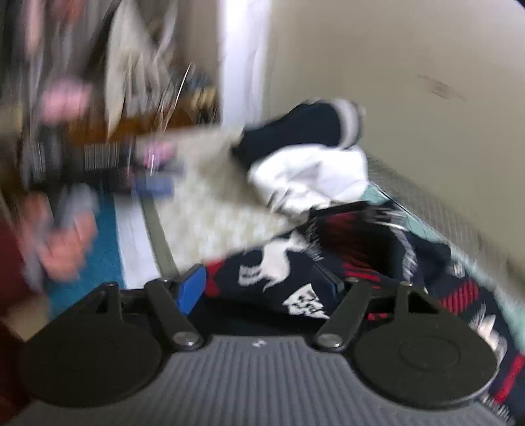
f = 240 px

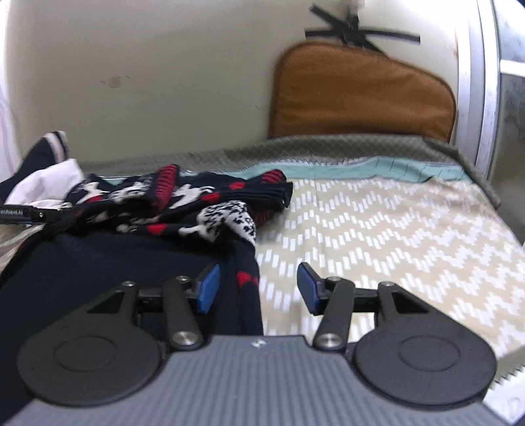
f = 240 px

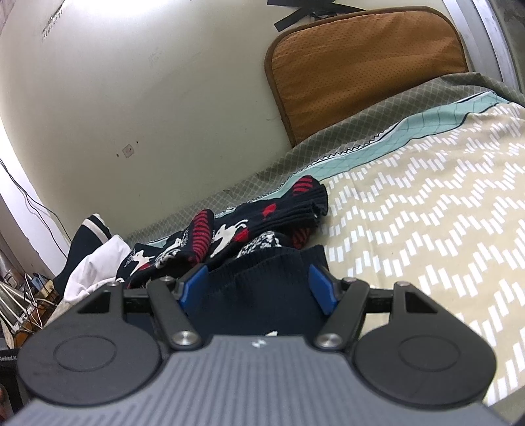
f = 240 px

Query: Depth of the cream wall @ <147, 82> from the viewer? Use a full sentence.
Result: The camera sees the cream wall @ <147, 82> at a depth of 37.9 cm.
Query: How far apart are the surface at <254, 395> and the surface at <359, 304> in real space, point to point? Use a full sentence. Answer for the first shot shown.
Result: The distance of the surface at <254, 395> from the surface at <359, 304> is about 5.0 cm.
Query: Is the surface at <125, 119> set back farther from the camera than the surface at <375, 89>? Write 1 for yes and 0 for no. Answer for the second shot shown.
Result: 1
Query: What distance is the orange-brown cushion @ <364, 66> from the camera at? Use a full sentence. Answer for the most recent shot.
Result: The orange-brown cushion @ <364, 66> lies at roughly 29.2 cm from the camera.
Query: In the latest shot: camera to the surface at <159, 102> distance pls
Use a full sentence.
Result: The surface at <159, 102> appears at a camera distance of 40.1 cm.
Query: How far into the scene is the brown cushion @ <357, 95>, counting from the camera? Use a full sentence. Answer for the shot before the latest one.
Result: The camera is separated from the brown cushion @ <357, 95> by 38.1 cm.
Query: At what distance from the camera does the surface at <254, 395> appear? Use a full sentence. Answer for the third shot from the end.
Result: The distance between the lens and the surface at <254, 395> is 4.0 cm.
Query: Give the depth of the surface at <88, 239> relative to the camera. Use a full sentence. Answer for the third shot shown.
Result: The distance from the camera to the surface at <88, 239> is 36.5 cm.
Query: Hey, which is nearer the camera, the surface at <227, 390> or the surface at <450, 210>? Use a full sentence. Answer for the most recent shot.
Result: Of the surface at <227, 390> and the surface at <450, 210>, the camera is closer to the surface at <227, 390>.
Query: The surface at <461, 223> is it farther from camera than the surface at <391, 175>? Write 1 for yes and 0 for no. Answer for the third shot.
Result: 0
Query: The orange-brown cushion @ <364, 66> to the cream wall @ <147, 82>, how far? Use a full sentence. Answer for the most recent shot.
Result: The distance from the orange-brown cushion @ <364, 66> to the cream wall @ <147, 82> is 39.4 cm.
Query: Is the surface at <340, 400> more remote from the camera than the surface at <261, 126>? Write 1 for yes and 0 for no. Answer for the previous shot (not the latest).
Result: 0
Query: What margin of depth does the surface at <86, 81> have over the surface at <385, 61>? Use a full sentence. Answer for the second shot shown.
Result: How much farther the surface at <86, 81> is than the surface at <385, 61> from the camera: 7.6 cm.
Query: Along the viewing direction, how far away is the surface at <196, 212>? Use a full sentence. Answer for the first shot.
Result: The surface at <196, 212> appears at a camera distance of 35.6 cm.
